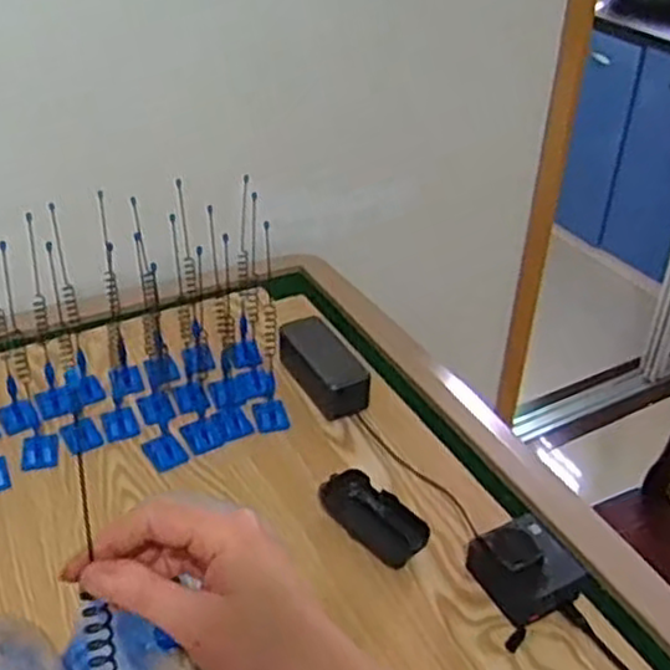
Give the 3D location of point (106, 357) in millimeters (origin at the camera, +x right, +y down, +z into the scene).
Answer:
(-256, 24, 942)

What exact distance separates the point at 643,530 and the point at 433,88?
2.682ft

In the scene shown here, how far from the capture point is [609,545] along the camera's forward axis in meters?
0.818

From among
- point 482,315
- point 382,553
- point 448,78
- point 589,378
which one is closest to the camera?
point 382,553

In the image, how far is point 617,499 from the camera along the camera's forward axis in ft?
4.489

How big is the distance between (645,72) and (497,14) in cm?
126.5

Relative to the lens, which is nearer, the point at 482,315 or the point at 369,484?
the point at 369,484

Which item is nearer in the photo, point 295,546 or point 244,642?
point 244,642

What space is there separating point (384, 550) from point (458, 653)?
0.113m

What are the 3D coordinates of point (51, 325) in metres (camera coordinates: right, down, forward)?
(-0.296, -0.011, 0.876)

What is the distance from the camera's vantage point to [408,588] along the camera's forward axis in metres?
0.754

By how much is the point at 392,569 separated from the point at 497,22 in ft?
3.098

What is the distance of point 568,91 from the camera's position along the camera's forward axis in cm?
147.0

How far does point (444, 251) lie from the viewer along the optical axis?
5.302 ft

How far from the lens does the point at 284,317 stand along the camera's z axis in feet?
3.476

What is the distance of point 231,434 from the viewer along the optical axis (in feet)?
2.931

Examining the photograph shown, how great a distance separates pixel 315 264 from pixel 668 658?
0.657 meters

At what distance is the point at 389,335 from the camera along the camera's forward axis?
1.062 m

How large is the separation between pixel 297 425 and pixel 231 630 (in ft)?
1.817

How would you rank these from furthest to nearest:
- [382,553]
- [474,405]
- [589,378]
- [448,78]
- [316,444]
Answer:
[589,378], [448,78], [474,405], [316,444], [382,553]

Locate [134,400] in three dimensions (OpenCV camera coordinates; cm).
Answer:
(-21.9, 7.1, 92.7)

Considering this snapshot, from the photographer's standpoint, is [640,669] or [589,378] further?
[589,378]

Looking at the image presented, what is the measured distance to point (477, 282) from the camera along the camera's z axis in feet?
5.386
